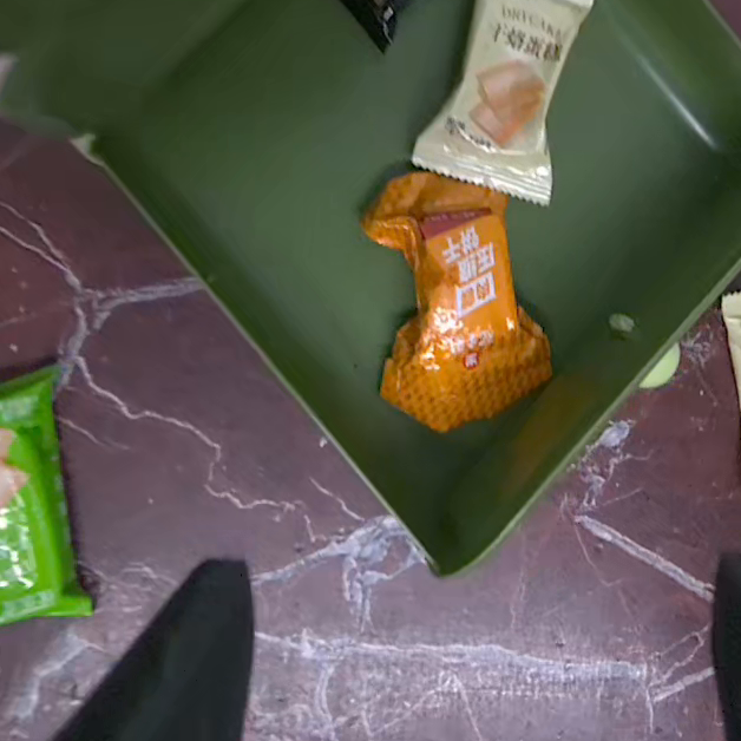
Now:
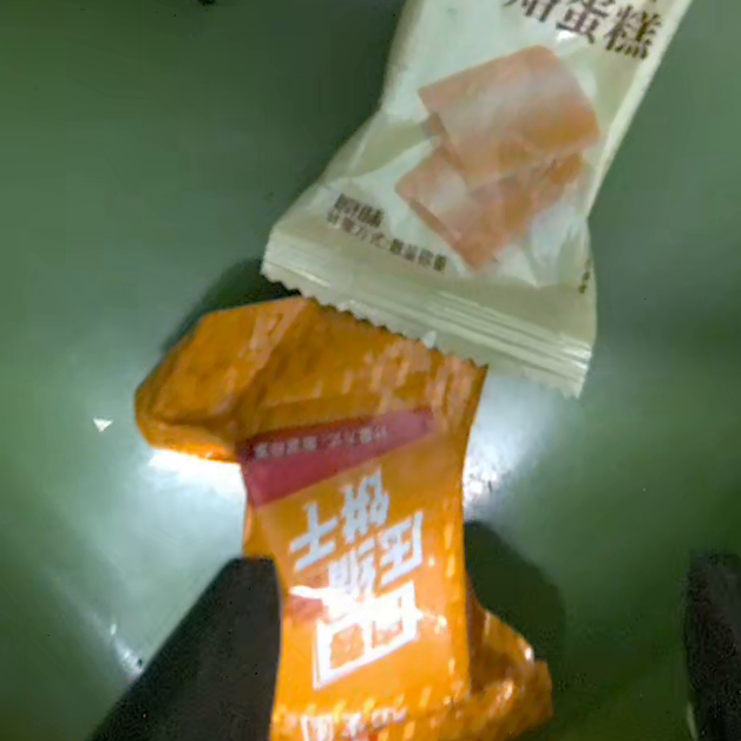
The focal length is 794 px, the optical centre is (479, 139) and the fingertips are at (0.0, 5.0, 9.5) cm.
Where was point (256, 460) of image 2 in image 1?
[424, 222]
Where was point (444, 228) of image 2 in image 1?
[487, 131]
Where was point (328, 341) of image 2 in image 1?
[443, 185]
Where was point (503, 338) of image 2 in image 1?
[514, 180]
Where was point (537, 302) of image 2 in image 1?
[526, 161]
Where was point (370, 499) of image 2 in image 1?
[471, 237]
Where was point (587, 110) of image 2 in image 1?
[539, 81]
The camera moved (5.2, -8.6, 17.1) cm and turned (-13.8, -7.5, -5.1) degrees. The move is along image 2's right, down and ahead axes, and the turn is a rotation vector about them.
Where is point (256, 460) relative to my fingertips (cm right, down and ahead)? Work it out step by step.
Same point in image 1: (424, 222)
Lens distortion: small
With the camera's turn undone = (424, 222) rotated by (13.8, 7.5, 5.1) degrees = (530, 29)
Shift in y = 29 - 460 = -431 px
Pixels from centre = 29 - 139 = -110 px
Depth = (focal length · move down - pixels from centre · move ahead) / shift = (794 · (-8.6) - (-110) · 17.1) / (-431) = (-6828.4 - (-1881)) / (-431) = -4947.4 / (-431) = 11.5 cm
Right of the camera ≈ -3.2 cm
Down from the camera ≈ 4.4 cm
Offset = (right, down, depth) - fingertips = (-3.2, 4.4, 11.5) - (0.0, 5.0, 9.5) = (-3.2, -0.6, 2.0) cm
Between the fingers? no
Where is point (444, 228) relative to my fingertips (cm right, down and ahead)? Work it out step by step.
Same point in image 1: (487, 131)
Lens distortion: small
With the camera's turn undone = (487, 131) rotated by (13.8, 7.5, 5.1) degrees = (604, -60)
Shift in y = -60 - 228 = -288 px
Pixels from centre = -60 - 139 = -199 px
Depth = (focal length · move down - pixels from centre · move ahead) / shift = (794 · (-8.6) - (-199) · 17.1) / (-288) = (-6828.4 - (-3402.9)) / (-288) = -3425.5 / (-288) = 11.9 cm
Right of the camera = (x - centre x) · depth / focal length = (444 - 479) · 11.9 / 794 = -0.5 cm
Down from the camera = (y - centre y) · depth / focal length = (228 - 139) · 11.9 / 794 = 1.3 cm
Offset = (right, down, depth) - fingertips = (-0.5, 1.3, 11.9) - (0.0, 5.0, 9.5) = (-0.5, -3.7, 2.4) cm
Between the fingers? no
